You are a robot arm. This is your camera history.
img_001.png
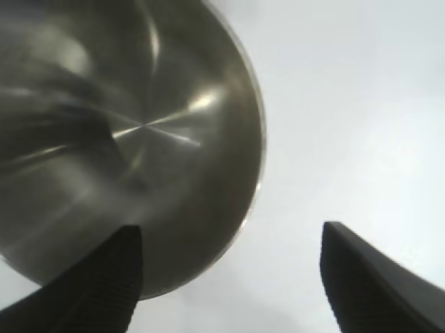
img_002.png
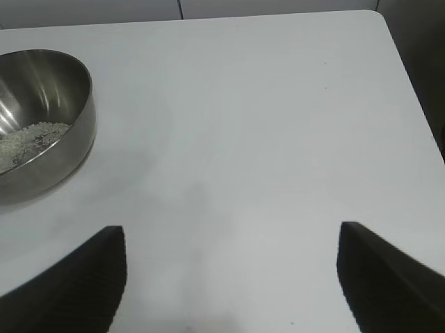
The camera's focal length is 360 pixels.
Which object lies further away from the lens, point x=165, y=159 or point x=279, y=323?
point x=165, y=159
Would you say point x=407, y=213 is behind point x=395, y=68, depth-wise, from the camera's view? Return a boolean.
false
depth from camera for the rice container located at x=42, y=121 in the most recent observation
approximately 47.1 centimetres
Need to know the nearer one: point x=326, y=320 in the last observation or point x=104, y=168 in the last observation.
point x=326, y=320 in the last observation
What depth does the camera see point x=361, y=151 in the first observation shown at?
approximately 28.6 centimetres
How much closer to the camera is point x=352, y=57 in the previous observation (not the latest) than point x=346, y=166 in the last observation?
13.6 centimetres
